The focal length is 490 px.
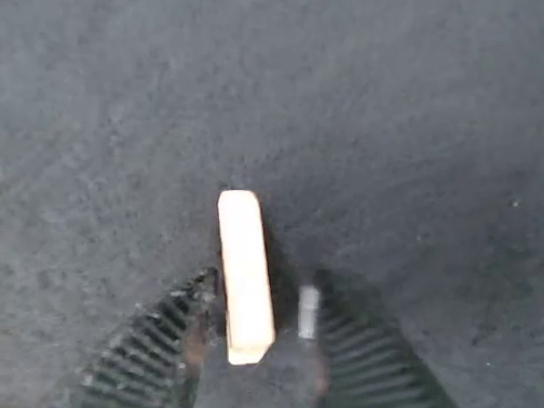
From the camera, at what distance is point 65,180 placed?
11.0cm

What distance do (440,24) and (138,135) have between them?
6.5 centimetres

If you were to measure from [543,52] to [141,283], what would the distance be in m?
0.100

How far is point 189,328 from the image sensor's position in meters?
0.100

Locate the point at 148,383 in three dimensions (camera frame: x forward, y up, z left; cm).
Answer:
(8.7, -3.2, 2.2)

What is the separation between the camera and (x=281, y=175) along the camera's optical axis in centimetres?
10.8

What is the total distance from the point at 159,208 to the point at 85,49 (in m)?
0.037

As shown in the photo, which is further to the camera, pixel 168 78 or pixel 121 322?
pixel 121 322

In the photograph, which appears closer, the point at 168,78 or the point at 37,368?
the point at 168,78

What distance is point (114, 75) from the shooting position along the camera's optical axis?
0.101 metres

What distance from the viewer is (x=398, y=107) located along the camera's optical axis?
0.103 metres

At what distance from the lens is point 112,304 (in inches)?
4.79

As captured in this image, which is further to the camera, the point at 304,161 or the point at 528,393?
the point at 528,393

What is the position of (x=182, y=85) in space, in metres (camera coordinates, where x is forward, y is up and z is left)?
(0.101, 0.024, 0.018)

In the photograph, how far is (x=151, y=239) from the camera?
11.5cm

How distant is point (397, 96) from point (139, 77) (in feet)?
0.174

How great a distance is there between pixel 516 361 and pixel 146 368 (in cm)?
9.4

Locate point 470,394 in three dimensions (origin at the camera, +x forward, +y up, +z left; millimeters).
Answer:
(132, -51, -53)

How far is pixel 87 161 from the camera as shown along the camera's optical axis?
10.8cm

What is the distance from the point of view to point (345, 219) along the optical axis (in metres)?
0.112

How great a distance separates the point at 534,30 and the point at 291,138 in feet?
0.167
